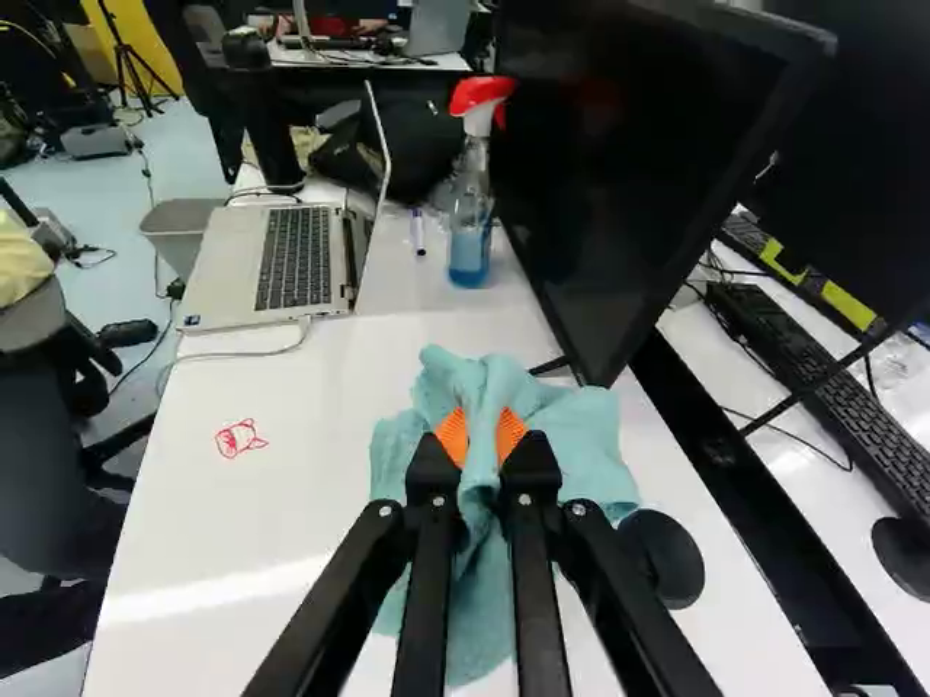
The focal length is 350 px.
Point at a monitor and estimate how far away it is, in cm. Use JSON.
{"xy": [650, 108], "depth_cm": 26.1}
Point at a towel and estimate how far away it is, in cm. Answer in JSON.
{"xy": [579, 420], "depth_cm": 18.8}
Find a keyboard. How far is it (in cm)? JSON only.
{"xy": [295, 253], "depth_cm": 57.2}
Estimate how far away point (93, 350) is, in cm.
75.9
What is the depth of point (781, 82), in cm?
17.5
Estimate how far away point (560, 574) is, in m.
0.326
